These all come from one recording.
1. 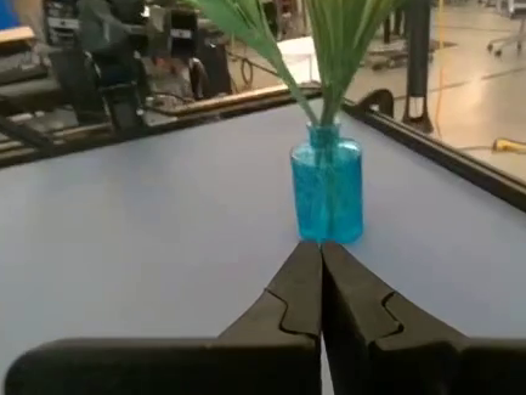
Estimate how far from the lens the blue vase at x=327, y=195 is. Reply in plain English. I'd say 351 millimetres.
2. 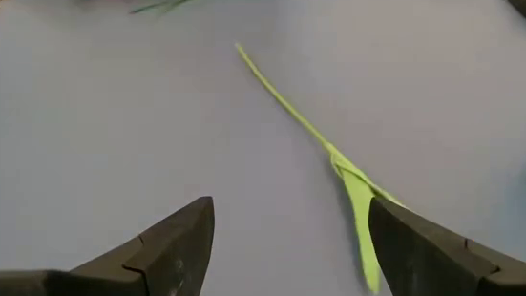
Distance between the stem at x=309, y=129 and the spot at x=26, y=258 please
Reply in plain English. About 242 millimetres apart.
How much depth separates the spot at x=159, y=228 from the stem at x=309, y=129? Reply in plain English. The stem at x=309, y=129 is 219 millimetres farther back.
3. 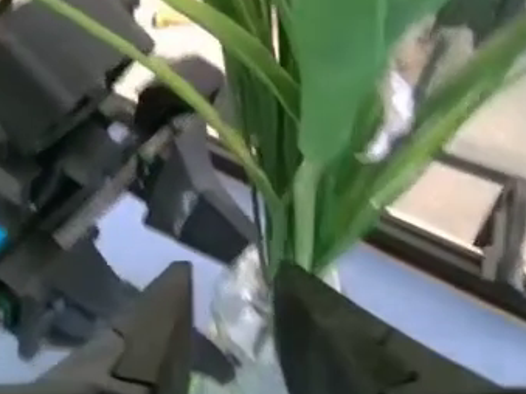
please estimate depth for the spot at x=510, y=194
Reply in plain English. Depth: 361 millimetres.
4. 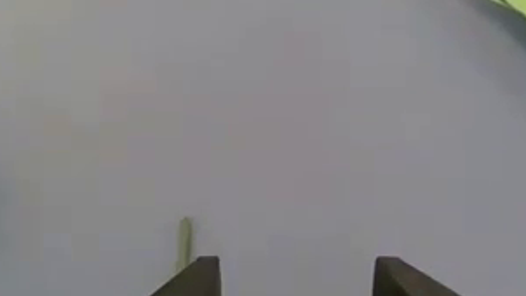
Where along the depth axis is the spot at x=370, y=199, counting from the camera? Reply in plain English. It's about 267 millimetres away.
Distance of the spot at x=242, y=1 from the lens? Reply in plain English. 381 millimetres.
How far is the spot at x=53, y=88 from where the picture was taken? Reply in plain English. The spot at x=53, y=88 sits about 385 millimetres away.
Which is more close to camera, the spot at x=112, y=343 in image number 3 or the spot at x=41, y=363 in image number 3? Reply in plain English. The spot at x=112, y=343 in image number 3 sits closer.
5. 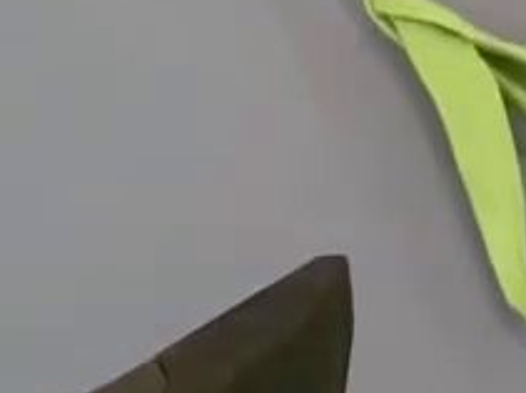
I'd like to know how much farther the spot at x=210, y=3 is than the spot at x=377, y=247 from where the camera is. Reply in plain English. The gap is 53 millimetres.
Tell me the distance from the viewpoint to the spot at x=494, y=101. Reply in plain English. The camera is 202 millimetres from the spot at x=494, y=101.
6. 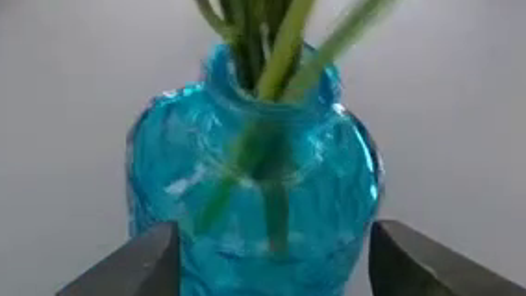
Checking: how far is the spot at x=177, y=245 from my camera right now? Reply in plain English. Roughly 97 millimetres.
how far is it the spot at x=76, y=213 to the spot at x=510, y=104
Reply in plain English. About 222 millimetres apart.
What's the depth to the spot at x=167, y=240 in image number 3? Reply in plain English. Roughly 368 millimetres.
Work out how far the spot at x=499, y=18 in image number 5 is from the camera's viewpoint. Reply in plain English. The spot at x=499, y=18 in image number 5 sits about 242 millimetres away.
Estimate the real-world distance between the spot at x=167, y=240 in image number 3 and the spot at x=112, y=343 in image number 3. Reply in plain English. Somewhere around 307 millimetres.
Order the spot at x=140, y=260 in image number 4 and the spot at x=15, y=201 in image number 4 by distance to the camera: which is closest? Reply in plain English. Going with the spot at x=140, y=260 in image number 4.
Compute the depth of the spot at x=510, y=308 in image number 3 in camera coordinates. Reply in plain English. I'd estimate 343 millimetres.
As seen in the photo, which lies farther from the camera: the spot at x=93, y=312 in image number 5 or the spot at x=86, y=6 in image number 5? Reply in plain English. Farther: the spot at x=86, y=6 in image number 5
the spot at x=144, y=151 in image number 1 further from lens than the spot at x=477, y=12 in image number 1 no
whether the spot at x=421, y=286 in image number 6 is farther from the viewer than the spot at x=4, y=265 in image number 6 no
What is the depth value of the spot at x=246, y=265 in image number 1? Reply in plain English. The depth is 365 millimetres.
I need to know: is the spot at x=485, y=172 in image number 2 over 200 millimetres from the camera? yes
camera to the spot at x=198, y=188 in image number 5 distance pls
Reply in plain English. The camera is 236 millimetres from the spot at x=198, y=188 in image number 5.
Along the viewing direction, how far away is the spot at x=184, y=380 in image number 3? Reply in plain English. The spot at x=184, y=380 in image number 3 sits about 84 millimetres away.
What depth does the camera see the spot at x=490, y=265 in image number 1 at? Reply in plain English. Estimated at 317 millimetres.
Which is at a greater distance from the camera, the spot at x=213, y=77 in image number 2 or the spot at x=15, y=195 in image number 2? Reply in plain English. the spot at x=213, y=77 in image number 2
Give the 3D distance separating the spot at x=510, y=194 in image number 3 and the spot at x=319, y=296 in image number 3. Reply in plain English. My estimate is 314 millimetres.
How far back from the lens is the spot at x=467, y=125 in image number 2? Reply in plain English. Estimated at 315 millimetres.
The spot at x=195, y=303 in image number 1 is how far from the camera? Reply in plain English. 330 millimetres from the camera.
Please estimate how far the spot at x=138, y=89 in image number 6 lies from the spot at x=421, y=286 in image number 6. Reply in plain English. It comes to 216 millimetres.
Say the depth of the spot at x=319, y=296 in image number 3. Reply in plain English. Maybe 88 millimetres.
